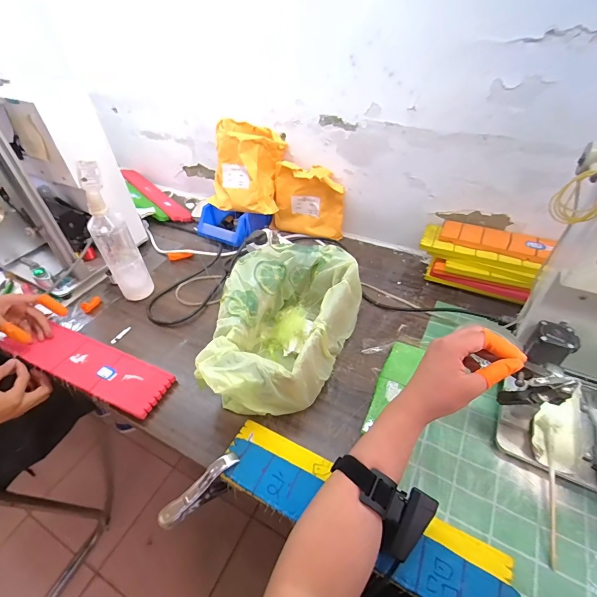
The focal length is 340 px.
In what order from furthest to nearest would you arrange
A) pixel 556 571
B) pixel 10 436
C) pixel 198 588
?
pixel 198 588 → pixel 10 436 → pixel 556 571

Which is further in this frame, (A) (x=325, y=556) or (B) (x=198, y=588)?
(B) (x=198, y=588)

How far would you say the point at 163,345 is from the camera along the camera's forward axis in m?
0.613

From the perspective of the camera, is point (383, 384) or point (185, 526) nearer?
point (383, 384)

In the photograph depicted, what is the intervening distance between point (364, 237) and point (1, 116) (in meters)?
0.738

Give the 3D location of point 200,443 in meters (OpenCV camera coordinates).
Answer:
(-0.139, 0.206, 0.482)

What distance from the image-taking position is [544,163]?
521mm

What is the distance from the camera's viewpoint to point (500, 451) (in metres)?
0.455

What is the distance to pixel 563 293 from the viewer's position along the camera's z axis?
1.456ft

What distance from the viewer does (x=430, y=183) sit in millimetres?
652

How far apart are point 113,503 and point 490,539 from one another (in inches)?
41.14

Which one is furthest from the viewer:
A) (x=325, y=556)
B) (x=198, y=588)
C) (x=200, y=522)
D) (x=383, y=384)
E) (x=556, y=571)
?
(x=200, y=522)

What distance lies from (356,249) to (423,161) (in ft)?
0.734

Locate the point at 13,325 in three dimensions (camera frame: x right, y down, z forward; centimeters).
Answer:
(-49.5, 4.7, 59.0)

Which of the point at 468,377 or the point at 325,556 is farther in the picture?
the point at 468,377

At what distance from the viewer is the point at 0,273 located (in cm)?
77.5

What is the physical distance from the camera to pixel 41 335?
61.7 cm

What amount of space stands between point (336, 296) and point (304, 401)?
168 millimetres

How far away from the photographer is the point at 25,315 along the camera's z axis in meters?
0.625

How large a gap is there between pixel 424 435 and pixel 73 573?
1.061 meters

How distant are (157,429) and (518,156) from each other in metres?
0.703

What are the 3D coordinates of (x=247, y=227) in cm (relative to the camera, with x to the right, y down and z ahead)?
(-11.8, -16.5, 78.4)

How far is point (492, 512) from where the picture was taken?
1.350 ft
